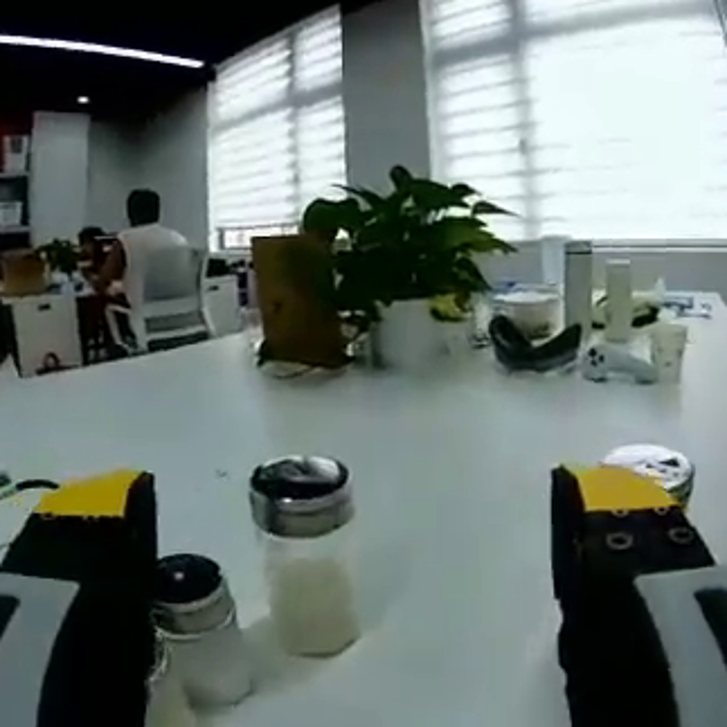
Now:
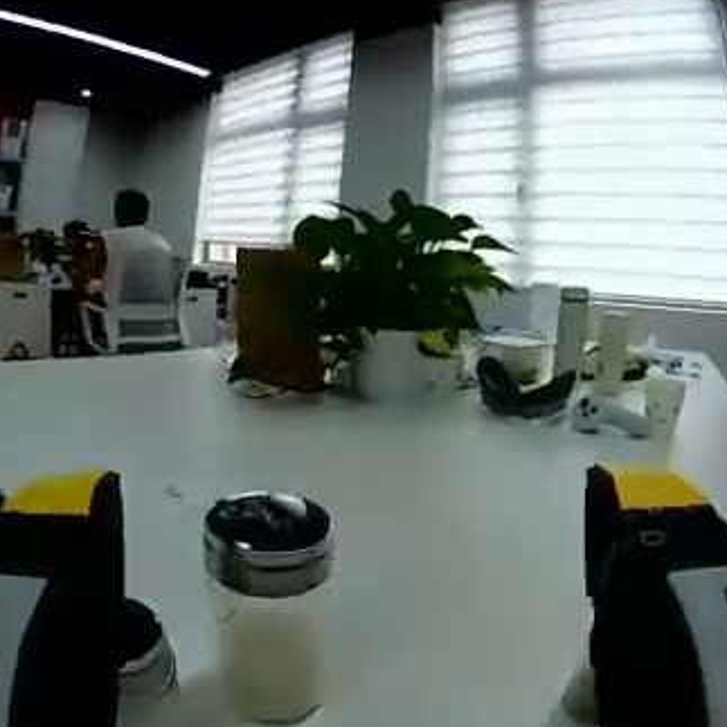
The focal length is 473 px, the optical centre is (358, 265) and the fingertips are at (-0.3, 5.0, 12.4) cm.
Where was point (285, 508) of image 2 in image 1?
[316, 467]
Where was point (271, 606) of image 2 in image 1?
[308, 552]
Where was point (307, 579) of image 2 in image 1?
[334, 520]
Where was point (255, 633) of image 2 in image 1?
[296, 577]
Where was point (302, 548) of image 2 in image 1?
[328, 494]
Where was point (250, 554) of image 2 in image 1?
[288, 505]
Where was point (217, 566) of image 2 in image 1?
[262, 516]
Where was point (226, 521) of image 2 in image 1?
[266, 481]
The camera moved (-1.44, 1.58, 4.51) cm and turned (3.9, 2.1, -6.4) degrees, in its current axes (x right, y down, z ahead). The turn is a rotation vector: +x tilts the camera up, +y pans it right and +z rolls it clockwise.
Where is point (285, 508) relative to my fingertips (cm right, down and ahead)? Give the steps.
Same point in image 1: (316, 467)
Lens distortion: too large to triangulate
Depth by eye: about 18.0 cm
Right of the camera: about -3.1 cm
Down from the camera: about 10.3 cm
From the fingertips = (right, down, depth) - fingertips = (-3.1, 10.3, 18.0) - (-0.3, 5.0, 12.4) = (-2.8, 5.3, 5.6) cm
Would the fingertips close on that exact spot? no
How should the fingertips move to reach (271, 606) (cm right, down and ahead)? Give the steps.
Same point in image 1: (308, 552)
Lens distortion: too large to triangulate
Depth by eye: about 14.6 cm
Right of the camera: about -3.4 cm
Down from the camera: about 13.2 cm
From the fingertips = (right, down, depth) - fingertips = (-3.4, 13.2, 14.6) - (-0.3, 5.0, 12.4) = (-3.1, 8.2, 2.2) cm
Would the fingertips close on that exact spot? no
